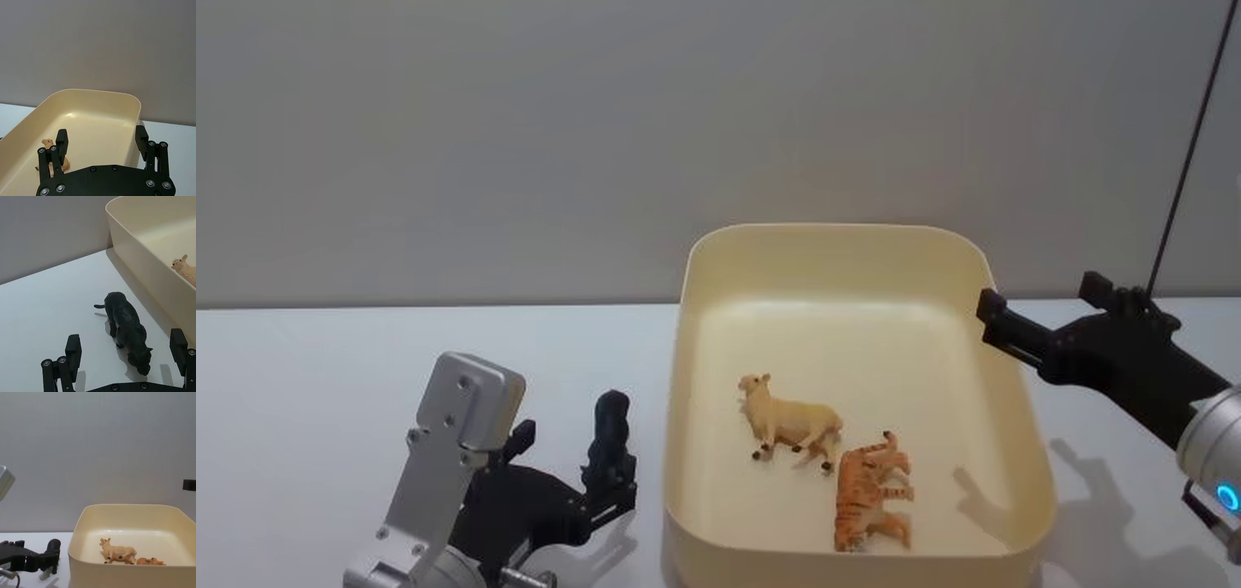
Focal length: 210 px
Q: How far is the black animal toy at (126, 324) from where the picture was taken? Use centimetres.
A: 18.5
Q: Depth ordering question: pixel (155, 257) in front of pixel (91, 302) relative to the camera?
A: Yes
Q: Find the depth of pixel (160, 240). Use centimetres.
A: 36.9
